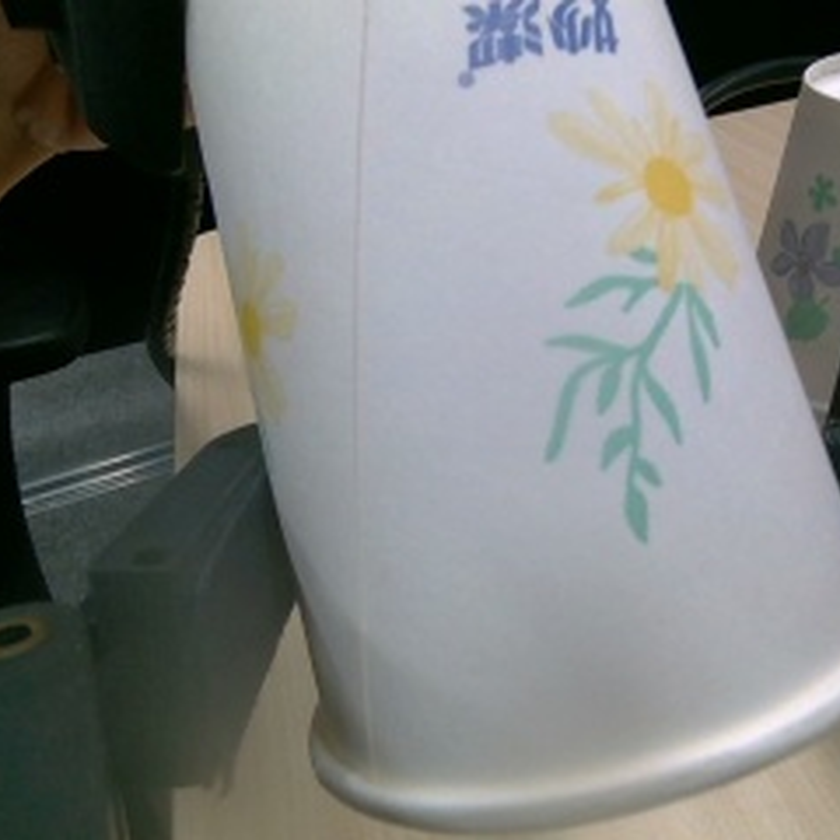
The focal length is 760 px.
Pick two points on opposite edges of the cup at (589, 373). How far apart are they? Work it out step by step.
Real span ~ 4.6 cm
Endpoints: (260, 434), (783, 338)
Apparent span = sqrt((783 - 260)**2 + (434 - 338)**2) = 532 px
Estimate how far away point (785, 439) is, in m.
0.061
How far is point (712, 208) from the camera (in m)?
0.061
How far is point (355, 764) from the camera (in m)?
0.065
